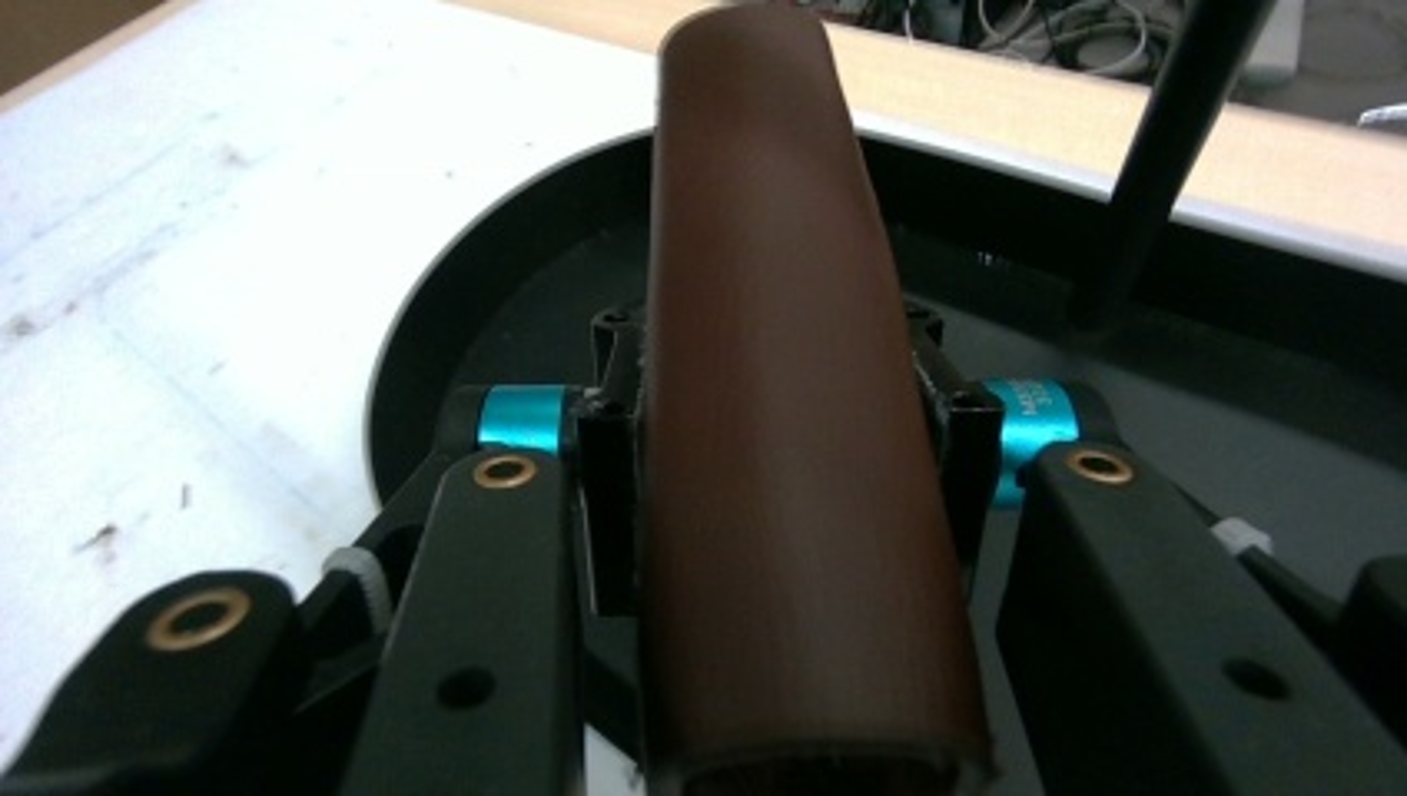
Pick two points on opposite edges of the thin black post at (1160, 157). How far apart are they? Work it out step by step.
Actual size ~ 1.1 cm
Opposite edges: (1134, 144), (1190, 172)
Size in pixels = sqrt((1190 - 1134)**2 + (172 - 144)**2) = 63 px
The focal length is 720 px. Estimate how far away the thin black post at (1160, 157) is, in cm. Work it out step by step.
Distance = focal length * actual size / size in pixels = 720 * 1.1 / 63 = 12.6 cm
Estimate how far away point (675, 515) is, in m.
0.07
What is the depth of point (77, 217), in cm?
29.5
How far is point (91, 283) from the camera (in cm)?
26.6
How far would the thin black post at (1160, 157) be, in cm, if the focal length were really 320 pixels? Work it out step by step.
Distance = focal length * actual size / size in pixels = 320 * 1.1 / 63 = 5.6 cm
